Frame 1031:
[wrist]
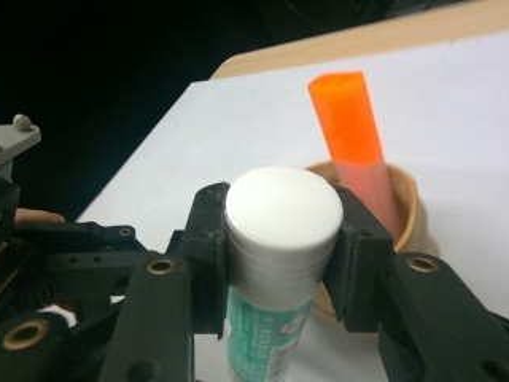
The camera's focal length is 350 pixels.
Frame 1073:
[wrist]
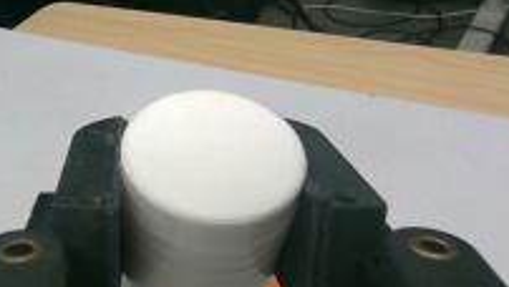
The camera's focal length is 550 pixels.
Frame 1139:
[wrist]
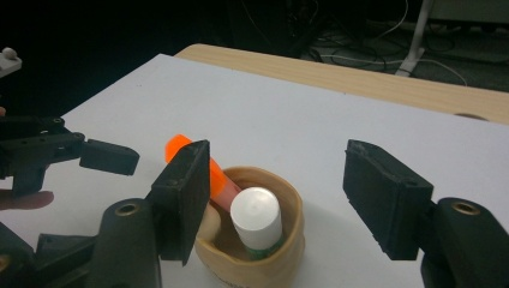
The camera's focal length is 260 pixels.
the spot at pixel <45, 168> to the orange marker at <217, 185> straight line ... 129 millimetres
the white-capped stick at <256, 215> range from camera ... 130 millimetres
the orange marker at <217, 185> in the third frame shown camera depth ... 160 millimetres
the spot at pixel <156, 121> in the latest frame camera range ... 379 millimetres
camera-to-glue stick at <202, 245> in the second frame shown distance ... 77 millimetres
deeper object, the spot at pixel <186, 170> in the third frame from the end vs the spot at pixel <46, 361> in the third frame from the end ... the spot at pixel <186, 170> in the third frame from the end
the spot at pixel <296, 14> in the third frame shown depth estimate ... 1599 millimetres
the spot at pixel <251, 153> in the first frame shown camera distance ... 367 millimetres
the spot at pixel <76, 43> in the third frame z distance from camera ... 963 millimetres
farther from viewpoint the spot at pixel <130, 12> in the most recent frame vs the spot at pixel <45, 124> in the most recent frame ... the spot at pixel <130, 12> in the most recent frame
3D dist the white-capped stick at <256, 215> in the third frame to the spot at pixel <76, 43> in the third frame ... 1140 millimetres
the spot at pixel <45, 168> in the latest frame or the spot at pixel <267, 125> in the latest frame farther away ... the spot at pixel <267, 125> in the latest frame
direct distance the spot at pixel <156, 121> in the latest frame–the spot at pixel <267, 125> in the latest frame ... 165 millimetres
